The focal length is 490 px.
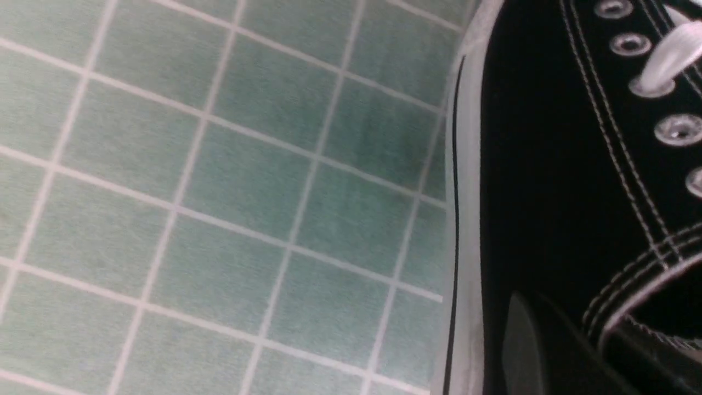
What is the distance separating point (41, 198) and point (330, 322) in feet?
0.417

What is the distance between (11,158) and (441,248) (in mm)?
182

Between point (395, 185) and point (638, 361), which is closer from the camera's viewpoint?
point (638, 361)

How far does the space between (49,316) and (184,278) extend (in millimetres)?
52

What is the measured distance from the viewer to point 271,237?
0.213 metres

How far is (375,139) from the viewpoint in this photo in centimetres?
22.5

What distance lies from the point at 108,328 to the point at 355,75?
14.9 cm

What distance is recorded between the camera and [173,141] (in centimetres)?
20.9

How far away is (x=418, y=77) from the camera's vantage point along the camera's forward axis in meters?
0.232

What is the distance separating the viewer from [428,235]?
225 mm

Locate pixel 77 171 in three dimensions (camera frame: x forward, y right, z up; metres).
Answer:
(0.201, -0.112, 0.013)

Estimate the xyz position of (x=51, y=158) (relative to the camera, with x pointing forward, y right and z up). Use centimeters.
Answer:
(20.0, -12.1, 1.8)

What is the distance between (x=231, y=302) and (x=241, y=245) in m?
0.024

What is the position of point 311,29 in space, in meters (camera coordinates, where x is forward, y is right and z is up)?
(0.225, -0.019, 0.079)

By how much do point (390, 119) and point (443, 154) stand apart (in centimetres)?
3.0

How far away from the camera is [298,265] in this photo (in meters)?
0.213

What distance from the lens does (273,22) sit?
22.2 centimetres

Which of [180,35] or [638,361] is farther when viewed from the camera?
[180,35]

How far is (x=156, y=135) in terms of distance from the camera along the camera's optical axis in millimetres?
208

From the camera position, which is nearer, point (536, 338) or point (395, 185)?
point (536, 338)

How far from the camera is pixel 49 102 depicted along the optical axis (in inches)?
7.94
